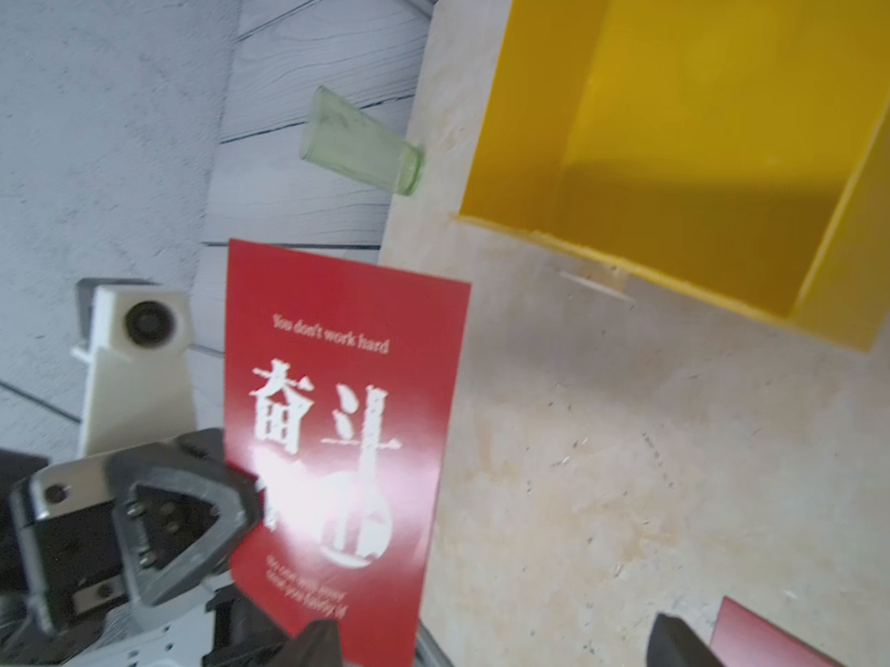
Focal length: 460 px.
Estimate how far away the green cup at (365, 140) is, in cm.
54.6
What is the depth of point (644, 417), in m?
0.280
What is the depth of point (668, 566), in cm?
25.2
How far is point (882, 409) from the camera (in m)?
0.191
